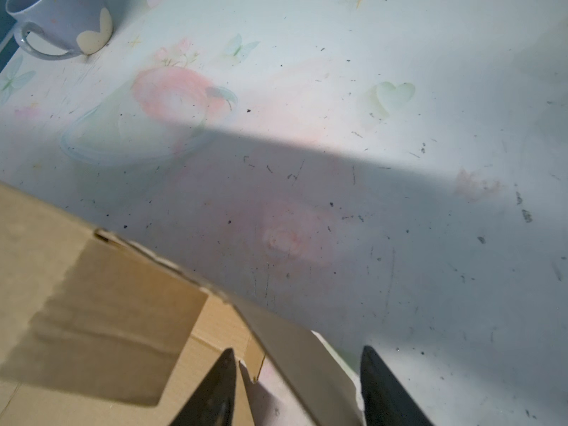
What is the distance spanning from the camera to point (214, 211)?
0.239m

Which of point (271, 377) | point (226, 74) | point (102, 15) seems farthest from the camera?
point (102, 15)

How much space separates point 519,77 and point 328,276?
8.64 inches

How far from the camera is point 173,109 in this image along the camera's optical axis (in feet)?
1.011

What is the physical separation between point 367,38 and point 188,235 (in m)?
0.264

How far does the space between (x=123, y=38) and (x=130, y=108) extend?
0.152 m

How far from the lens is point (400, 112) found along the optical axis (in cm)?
21.3

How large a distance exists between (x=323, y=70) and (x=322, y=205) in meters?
0.144

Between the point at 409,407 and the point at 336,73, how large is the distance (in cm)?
26.4

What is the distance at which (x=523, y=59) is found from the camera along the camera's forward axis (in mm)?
197

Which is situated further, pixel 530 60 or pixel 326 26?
pixel 326 26

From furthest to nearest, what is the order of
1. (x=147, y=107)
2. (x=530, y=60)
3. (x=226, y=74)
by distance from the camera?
(x=147, y=107)
(x=226, y=74)
(x=530, y=60)

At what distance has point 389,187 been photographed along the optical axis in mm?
194

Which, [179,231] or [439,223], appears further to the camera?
[179,231]

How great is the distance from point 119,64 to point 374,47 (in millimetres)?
368

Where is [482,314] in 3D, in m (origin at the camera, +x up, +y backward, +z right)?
(-0.062, -0.149, 0.130)

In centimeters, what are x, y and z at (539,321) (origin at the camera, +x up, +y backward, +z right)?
(-6.3, -13.9, 15.9)

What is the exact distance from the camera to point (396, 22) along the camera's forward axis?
24.9cm

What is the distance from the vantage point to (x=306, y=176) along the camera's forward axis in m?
0.221

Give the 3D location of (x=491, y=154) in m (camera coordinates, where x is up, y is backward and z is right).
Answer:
(0.042, -0.179, 0.160)

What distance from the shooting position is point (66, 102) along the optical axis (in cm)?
39.1

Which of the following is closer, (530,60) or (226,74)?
(530,60)

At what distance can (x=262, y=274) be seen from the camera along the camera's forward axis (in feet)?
0.664
